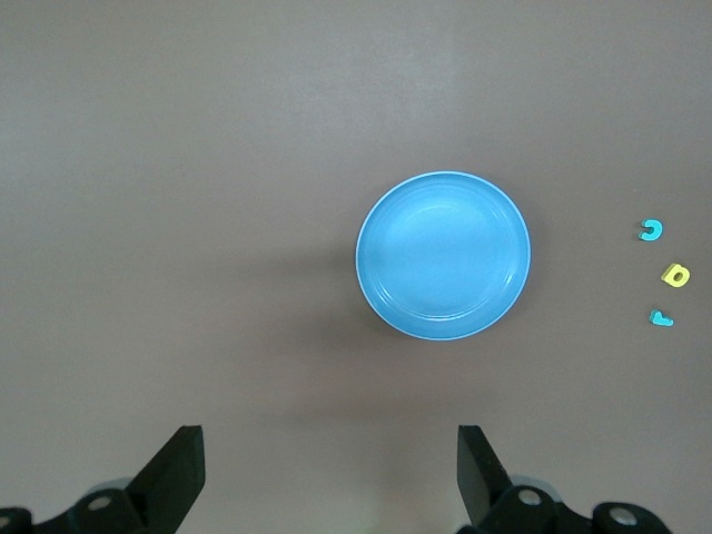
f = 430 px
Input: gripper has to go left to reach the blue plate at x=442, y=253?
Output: no
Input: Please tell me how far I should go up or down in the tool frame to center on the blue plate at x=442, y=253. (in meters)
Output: up by 0.054 m
